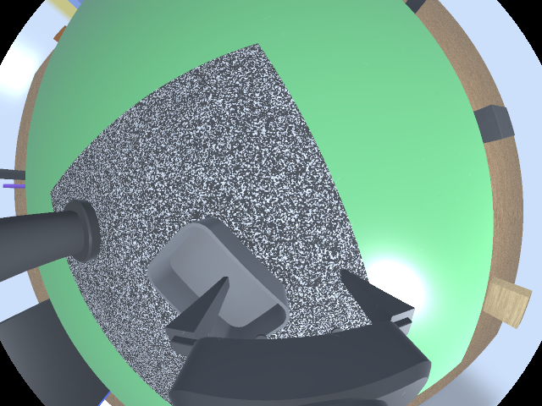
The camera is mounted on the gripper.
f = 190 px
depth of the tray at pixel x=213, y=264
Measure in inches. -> Approximately 6.9 inches.
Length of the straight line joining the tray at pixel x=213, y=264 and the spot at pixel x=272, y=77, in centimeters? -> Approximately 20.5 centimeters.
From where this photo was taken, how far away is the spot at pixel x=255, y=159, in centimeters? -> Approximately 17.5 centimeters.
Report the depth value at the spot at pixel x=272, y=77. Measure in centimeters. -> Approximately 17.3 centimeters.
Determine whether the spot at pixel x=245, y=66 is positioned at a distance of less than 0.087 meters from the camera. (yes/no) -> No.
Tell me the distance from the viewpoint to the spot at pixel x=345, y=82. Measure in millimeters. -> Approximately 174 millimeters.
